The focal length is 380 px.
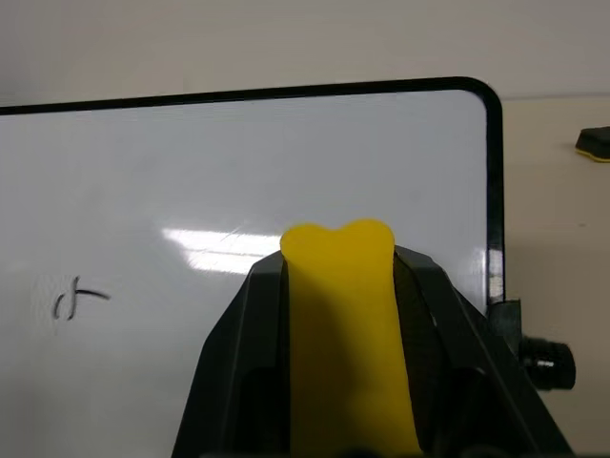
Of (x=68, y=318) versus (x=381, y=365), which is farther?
(x=68, y=318)

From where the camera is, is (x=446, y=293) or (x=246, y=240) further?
(x=246, y=240)

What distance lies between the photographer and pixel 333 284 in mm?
91

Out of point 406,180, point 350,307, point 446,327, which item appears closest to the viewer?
point 446,327

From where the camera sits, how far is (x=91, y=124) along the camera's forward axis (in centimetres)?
16.8

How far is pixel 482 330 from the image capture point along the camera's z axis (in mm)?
65

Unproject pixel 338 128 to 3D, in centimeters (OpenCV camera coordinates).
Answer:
(1.4, -3.7, 13.7)

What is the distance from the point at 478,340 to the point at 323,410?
0.04 meters

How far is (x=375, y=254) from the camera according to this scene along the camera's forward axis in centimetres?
9.3

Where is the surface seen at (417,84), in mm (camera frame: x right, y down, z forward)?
(42, -52, 134)

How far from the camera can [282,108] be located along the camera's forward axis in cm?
14.6

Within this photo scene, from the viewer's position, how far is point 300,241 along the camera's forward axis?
0.309 ft

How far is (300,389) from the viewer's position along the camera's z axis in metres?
0.08

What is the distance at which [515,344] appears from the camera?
10.3 cm

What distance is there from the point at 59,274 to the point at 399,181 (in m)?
0.14

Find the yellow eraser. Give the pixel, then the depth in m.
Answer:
[342,334], 0.087 m

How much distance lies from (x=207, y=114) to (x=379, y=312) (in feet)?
0.36

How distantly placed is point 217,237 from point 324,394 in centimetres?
7.4
